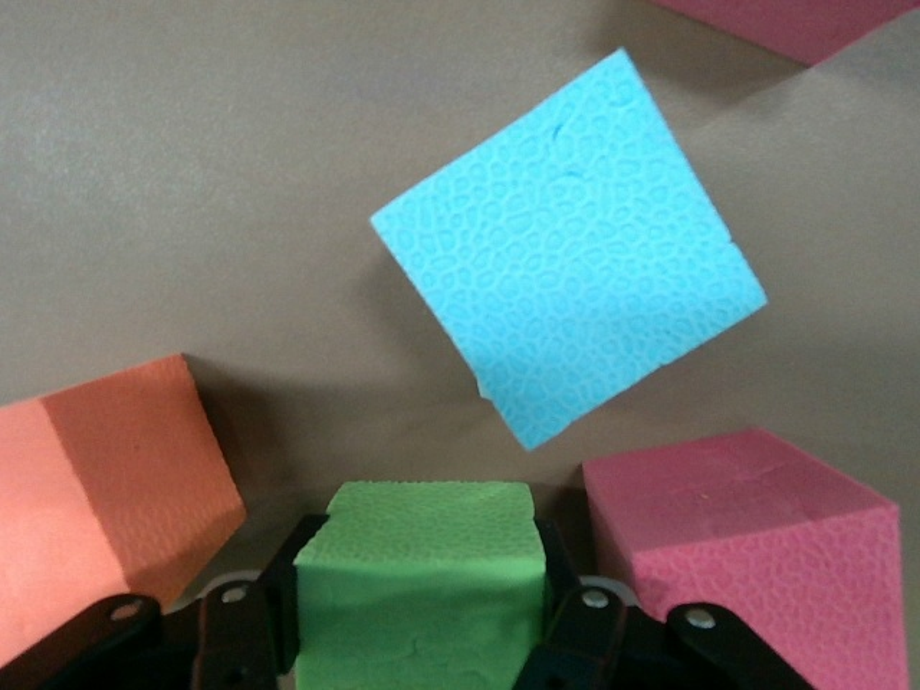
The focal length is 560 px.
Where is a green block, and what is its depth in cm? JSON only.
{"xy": [423, 575], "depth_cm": 12.1}
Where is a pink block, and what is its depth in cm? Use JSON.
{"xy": [736, 521], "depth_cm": 12.9}
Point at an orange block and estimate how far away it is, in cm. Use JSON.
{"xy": [120, 499], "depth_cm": 13.0}
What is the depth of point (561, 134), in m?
0.106
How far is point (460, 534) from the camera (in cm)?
13.6
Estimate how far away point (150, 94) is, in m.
0.163
